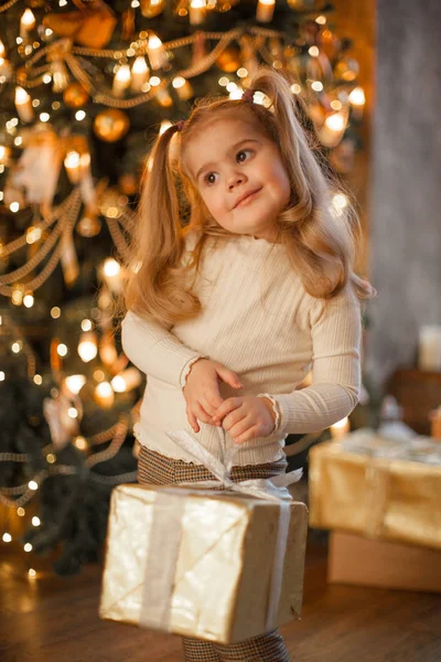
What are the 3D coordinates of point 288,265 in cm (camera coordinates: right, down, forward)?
(10, -10, 123)

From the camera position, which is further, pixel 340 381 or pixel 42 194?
pixel 42 194

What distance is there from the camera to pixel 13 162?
2.25m

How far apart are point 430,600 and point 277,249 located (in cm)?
142

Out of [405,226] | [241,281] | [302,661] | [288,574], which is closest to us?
[288,574]

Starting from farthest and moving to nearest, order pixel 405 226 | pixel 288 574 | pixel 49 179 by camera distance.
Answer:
1. pixel 405 226
2. pixel 49 179
3. pixel 288 574

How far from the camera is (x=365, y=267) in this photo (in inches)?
122

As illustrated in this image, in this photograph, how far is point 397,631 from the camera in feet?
6.68

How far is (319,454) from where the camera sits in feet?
7.86

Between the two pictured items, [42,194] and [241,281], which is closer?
[241,281]

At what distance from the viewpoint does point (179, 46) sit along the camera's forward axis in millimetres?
2387

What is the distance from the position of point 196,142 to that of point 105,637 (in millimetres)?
1265

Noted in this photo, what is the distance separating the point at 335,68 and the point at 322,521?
1.53m

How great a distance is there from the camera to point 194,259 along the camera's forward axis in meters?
1.28

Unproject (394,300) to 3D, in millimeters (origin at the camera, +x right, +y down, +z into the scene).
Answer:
(706, -123, 3314)

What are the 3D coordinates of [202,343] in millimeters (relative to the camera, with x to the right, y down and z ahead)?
(-27, 19, 1228)

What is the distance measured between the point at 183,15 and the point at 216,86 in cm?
22

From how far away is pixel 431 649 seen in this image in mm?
1933

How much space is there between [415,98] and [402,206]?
1.51 ft

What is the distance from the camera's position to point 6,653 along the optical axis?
5.96 ft

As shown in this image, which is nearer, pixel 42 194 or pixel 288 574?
pixel 288 574

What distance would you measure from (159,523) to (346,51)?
227 centimetres

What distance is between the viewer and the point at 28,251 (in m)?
2.44
